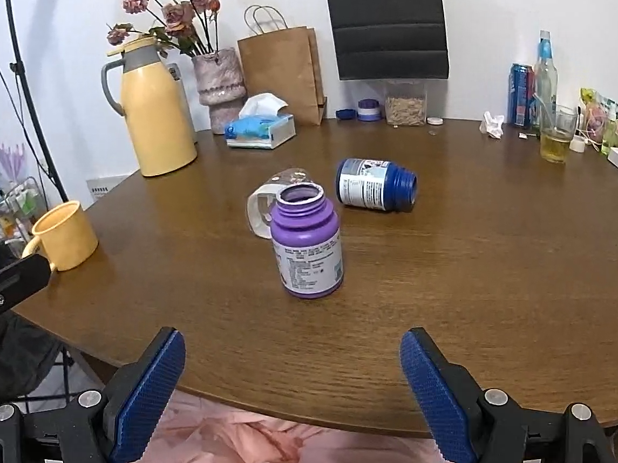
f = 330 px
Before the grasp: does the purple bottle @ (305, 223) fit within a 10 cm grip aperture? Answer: Yes
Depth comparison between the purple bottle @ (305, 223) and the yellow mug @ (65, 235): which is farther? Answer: The yellow mug
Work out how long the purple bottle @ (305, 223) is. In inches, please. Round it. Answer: Around 4 in
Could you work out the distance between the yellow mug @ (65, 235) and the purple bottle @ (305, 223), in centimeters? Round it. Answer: Around 37 cm
